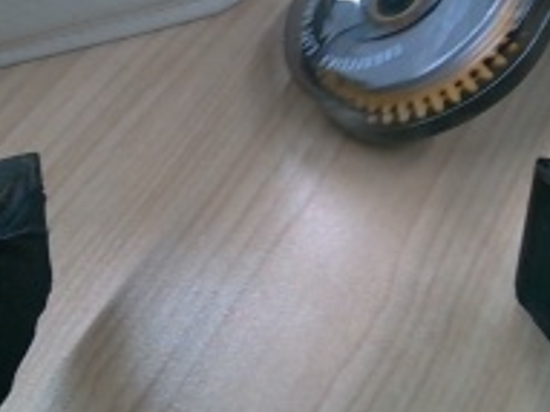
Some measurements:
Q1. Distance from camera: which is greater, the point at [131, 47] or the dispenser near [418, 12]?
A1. the point at [131, 47]

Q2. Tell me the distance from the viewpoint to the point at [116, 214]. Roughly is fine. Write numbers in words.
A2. twelve centimetres

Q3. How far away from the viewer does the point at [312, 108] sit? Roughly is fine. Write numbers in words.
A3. thirteen centimetres

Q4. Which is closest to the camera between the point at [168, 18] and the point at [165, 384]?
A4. the point at [165, 384]

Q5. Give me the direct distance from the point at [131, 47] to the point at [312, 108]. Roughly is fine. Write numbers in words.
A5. five centimetres

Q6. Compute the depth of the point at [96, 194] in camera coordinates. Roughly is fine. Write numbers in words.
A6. thirteen centimetres

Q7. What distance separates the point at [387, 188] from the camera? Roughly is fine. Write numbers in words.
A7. twelve centimetres

